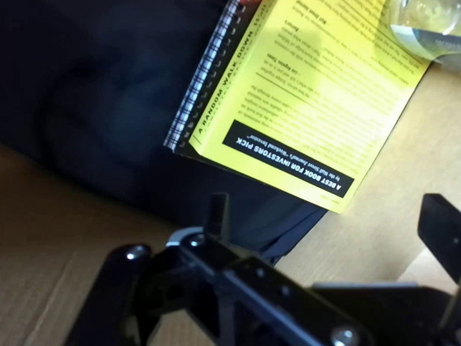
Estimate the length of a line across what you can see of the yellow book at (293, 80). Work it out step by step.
Physical span ≈ 16.7 cm
Edges: (209, 43), (393, 125)
Span in pixels = √((393 - 209)² + (125 - 43)²) = 201 px
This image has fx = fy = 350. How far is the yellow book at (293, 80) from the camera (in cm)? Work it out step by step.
Distance = focal length · physical span / span in pixels = 350 · 16.7 / 201 = 29.1 cm
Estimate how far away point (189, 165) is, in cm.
30.6
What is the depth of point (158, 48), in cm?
26.2
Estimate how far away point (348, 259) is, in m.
0.301
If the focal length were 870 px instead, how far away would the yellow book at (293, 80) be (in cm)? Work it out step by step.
Distance = focal length · physical span / span in pixels = 870 · 16.7 / 201 = 72.3 cm
